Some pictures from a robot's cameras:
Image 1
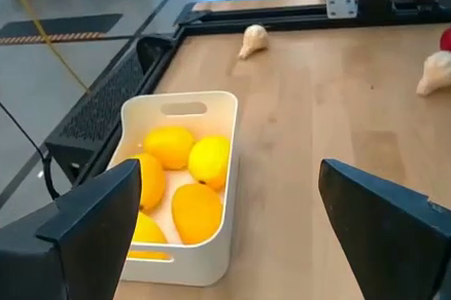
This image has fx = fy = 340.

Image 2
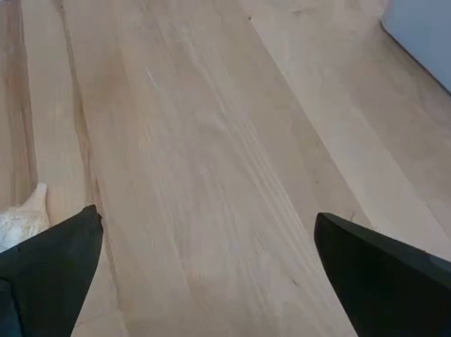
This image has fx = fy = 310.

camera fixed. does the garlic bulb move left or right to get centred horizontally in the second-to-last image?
Left
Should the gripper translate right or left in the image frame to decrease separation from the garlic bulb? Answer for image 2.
Left
